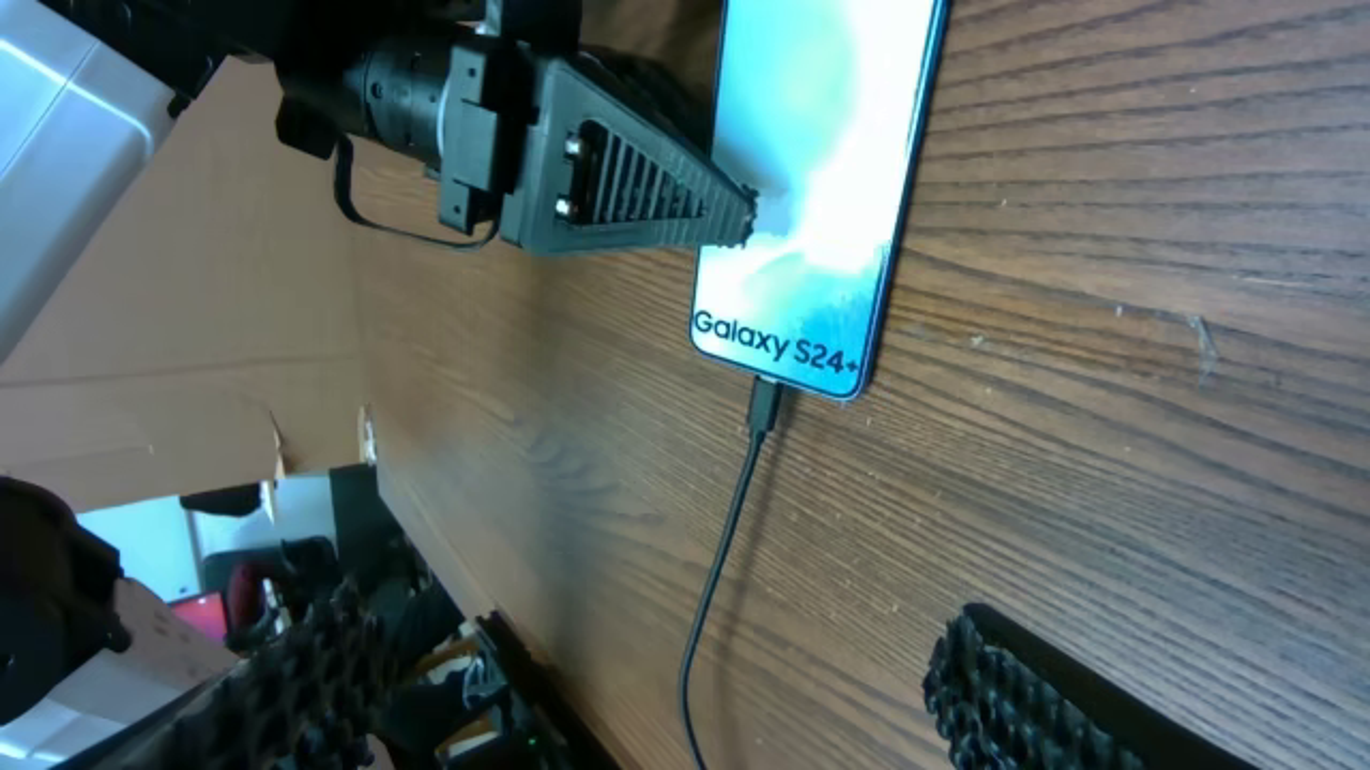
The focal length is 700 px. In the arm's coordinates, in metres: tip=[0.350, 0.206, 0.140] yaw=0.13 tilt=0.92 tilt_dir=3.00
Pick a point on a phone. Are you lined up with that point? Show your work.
Phone: pixel (825, 60)
Spot straight below the gripper: (1118, 440)
Error right in the picture ≈ -0.100 m
Error up in the picture ≈ 0.112 m
Picture right, in the arm's axes = (cos(yaw), sin(yaw)) = (cos(0.13), sin(0.13)) = (0.992, 0.130)
Picture up, in the arm's axes = (-sin(yaw), cos(yaw)) = (-0.130, 0.992)
Move = error right × picture right + error up × picture up = -0.100 × (0.992, 0.130) + 0.112 × (-0.130, 0.992) = (-0.114, 0.098) m
New position = tip + move = (0.350, 0.206) + (-0.114, 0.098) = (0.236, 0.304) m
Distance to move = √((-0.114)² + 0.098²) = 0.150 m
Lined up (within 0.02 m)? 0.150 ≥ 0.02, so no
